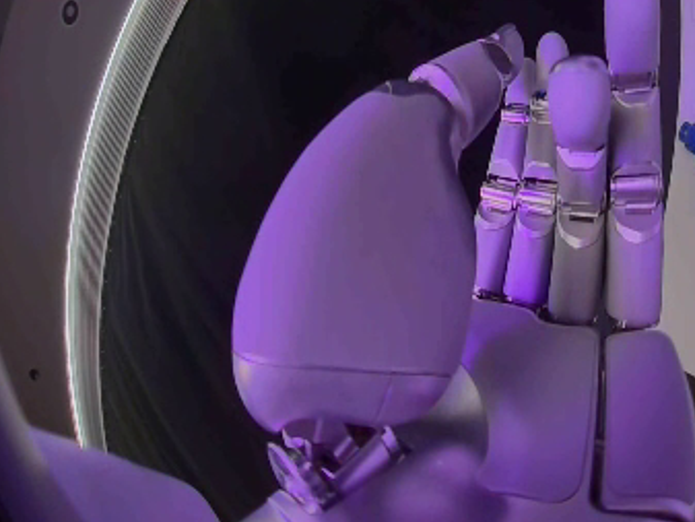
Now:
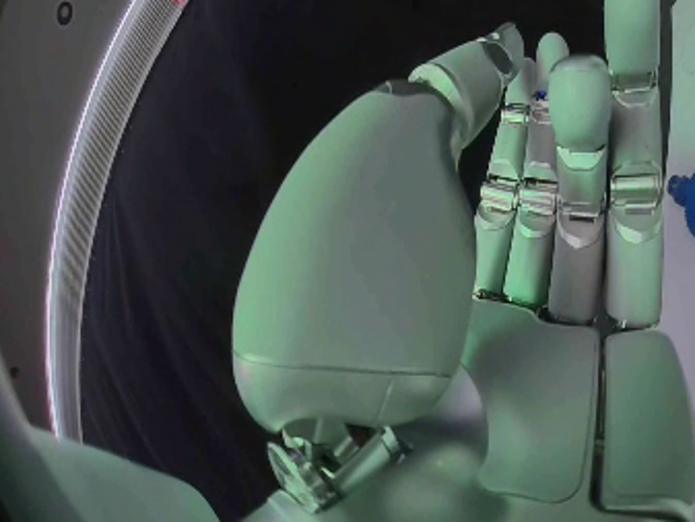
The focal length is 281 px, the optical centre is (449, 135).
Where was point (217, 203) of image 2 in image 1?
[231, 183]
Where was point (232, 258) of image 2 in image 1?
[248, 236]
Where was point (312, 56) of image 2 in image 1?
[321, 31]
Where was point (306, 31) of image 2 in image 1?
[314, 7]
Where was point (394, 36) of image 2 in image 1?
[403, 5]
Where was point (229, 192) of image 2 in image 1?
[243, 172]
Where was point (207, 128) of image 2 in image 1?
[218, 111]
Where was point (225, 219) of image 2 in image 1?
[240, 198]
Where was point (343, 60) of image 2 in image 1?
[352, 33]
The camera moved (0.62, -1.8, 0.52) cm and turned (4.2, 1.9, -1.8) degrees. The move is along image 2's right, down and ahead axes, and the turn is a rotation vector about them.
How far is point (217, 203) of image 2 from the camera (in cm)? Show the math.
Same point in image 1: (231, 183)
Lens distortion: too large to triangulate
Estimated depth ≈ 70.2 cm
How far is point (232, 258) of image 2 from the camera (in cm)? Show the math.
Same point in image 1: (248, 236)
Lens distortion: too large to triangulate
Estimated depth ≈ 65.4 cm
